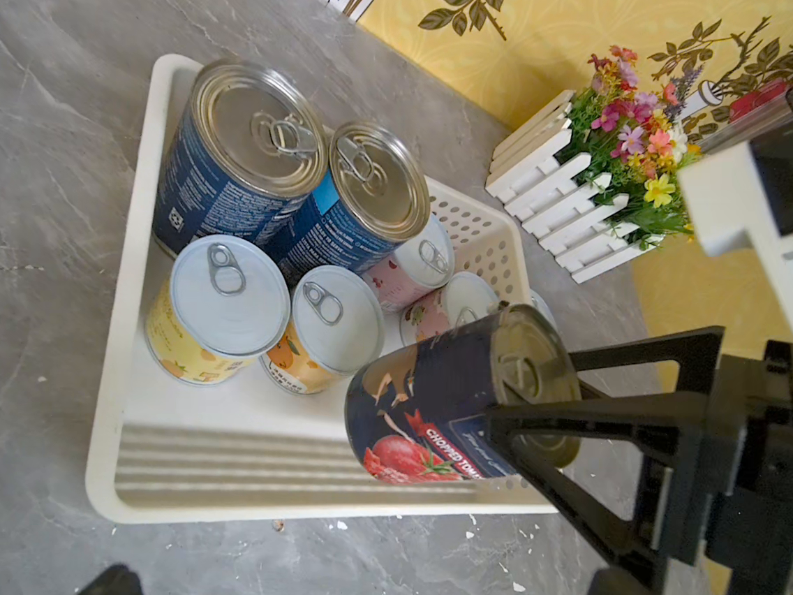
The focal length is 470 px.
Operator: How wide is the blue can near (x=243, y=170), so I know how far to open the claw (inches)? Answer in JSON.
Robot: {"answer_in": 3.2}
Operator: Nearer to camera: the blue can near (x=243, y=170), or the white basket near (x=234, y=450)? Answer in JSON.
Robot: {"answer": "blue can"}
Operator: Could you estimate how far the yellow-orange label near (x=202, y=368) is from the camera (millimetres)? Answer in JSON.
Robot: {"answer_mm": 288}
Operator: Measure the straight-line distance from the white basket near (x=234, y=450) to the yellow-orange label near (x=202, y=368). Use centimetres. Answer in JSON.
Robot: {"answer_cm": 6.4}
